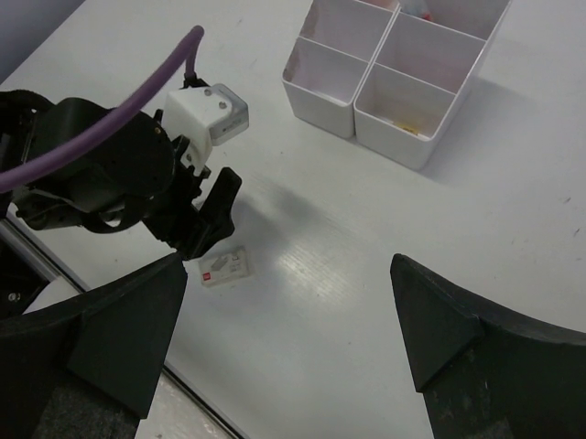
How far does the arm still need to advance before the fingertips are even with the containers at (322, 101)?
It's 28.0 cm.

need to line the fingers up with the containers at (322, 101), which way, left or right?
Hmm, right.

